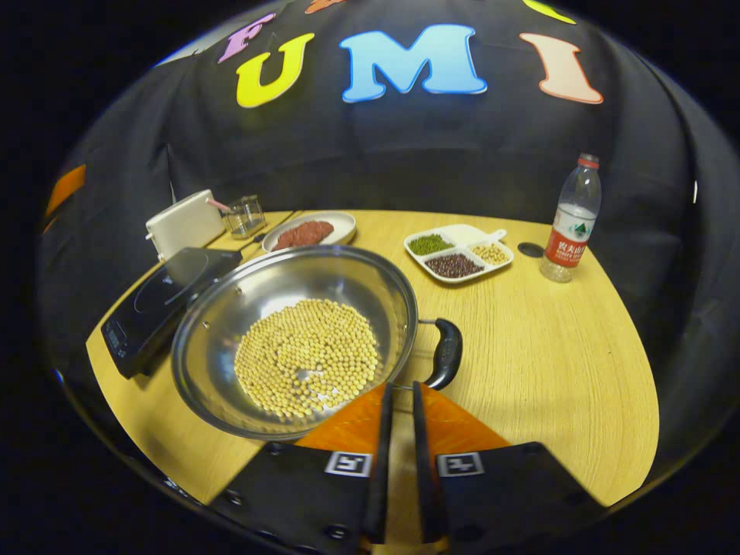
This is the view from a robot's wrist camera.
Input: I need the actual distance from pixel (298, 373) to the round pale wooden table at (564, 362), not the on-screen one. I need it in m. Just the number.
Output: 0.295
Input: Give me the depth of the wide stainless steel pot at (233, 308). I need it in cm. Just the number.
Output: 29.5
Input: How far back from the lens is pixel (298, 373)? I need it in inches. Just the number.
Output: 9.4
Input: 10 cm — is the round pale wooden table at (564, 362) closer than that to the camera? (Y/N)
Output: N
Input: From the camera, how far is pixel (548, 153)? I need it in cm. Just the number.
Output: 39.2
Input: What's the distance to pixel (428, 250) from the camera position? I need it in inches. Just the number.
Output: 16.5
